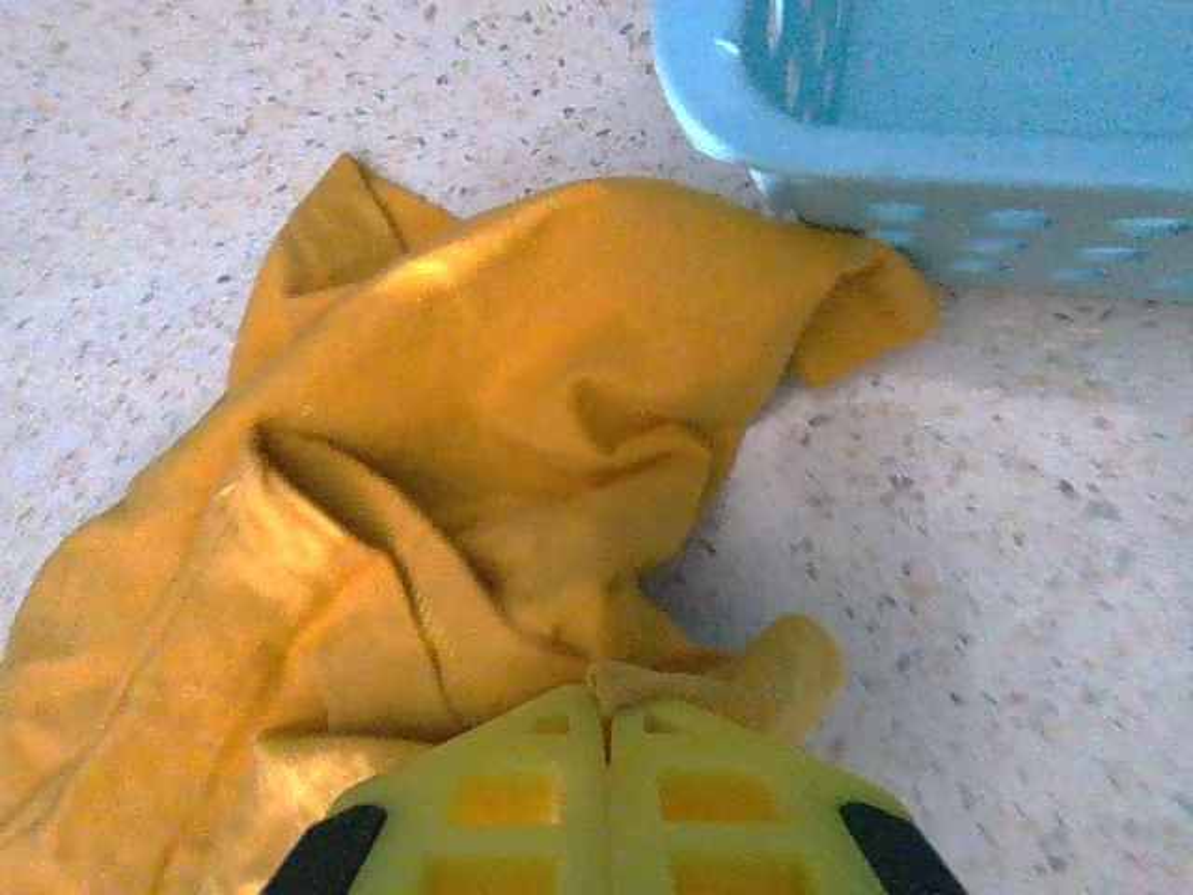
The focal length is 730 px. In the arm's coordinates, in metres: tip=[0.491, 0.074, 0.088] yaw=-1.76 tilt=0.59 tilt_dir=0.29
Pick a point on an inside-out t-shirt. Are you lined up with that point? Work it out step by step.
Inside-out t-shirt: at (504, 392)
Where the gripper would land: (685, 649)
Gap right in the image ≈ -0.034 m
Gap up in the image ≈ 0.050 m
Image right, in the arm's axes = (cos(yaw), sin(yaw)) = (cos(-1.76), sin(-1.76)) = (-0.188, -0.982)
Image up, in the arm's axes = (-sin(yaw), cos(yaw)) = (0.982, -0.188)
Move = gap right * image right + gap up * image up = -0.034 * (-0.188, -0.982) + 0.050 * (0.982, -0.188) = (0.055, 0.024) m
New position = tip + move = (0.491, 0.074) + (0.055, 0.024) = (0.546, 0.098) m
Distance to move = sqrt(0.055^2 + 0.024^2) = 0.060 m
Lined up (within 0.02 m)? 0.060 >= 0.02, so no
